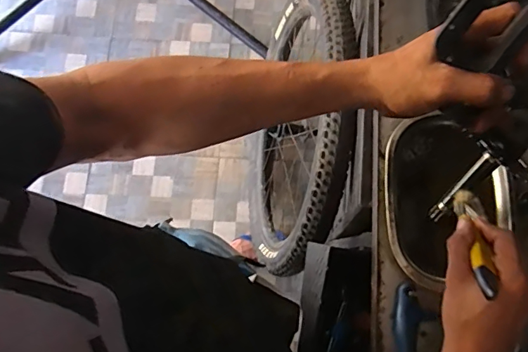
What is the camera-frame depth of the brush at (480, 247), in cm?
46.2
